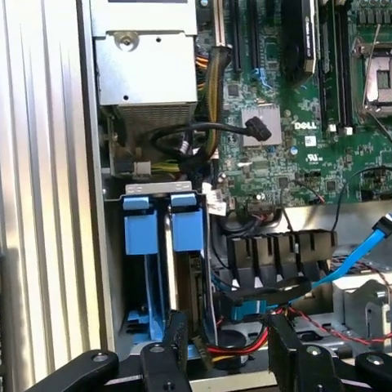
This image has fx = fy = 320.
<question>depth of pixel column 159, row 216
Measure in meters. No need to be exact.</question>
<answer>0.23 m or so.</answer>
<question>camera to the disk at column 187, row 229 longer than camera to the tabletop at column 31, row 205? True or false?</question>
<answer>False</answer>
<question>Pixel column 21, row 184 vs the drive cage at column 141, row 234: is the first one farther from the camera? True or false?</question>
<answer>True</answer>
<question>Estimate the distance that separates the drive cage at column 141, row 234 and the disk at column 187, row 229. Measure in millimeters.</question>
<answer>Roughly 31 mm in a straight line.</answer>
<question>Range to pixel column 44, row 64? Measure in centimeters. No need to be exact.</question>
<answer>Its depth is about 37 cm.</answer>
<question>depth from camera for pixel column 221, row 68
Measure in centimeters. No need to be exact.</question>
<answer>28 cm.</answer>
